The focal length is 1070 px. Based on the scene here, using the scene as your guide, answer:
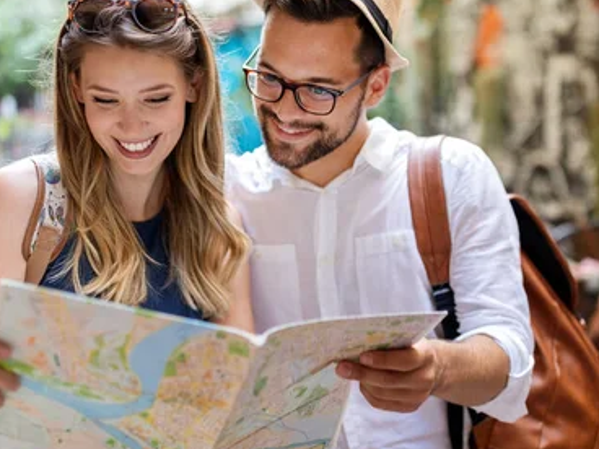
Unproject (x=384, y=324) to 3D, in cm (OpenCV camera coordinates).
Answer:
(10, 12, 130)

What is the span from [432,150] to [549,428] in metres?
0.55

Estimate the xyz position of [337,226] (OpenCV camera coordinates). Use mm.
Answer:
(69, 4, 1934)

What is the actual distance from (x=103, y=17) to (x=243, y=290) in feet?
1.65

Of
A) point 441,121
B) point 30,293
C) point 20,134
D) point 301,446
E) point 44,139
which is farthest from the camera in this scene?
point 20,134

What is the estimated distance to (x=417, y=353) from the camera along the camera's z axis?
4.81 feet

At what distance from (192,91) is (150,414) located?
0.63 m

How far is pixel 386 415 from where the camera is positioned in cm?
191

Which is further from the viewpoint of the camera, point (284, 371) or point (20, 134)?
point (20, 134)

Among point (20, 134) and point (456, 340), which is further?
point (20, 134)

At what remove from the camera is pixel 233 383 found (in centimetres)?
119

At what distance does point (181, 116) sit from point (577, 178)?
697 cm

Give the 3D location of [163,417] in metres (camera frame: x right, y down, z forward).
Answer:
(-0.16, 0.22, 1.23)

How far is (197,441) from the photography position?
1.27m

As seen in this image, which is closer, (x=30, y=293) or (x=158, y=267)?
(x=30, y=293)

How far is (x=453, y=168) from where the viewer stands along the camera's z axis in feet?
6.23

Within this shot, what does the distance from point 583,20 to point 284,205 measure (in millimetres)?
6526

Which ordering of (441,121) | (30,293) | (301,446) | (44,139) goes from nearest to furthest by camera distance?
(30,293) → (301,446) → (44,139) → (441,121)

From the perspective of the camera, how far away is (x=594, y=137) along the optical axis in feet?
25.3

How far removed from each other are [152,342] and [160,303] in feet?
1.59

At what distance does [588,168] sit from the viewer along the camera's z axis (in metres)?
7.97

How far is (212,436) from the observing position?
4.13 feet

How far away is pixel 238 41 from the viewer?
22.5 ft
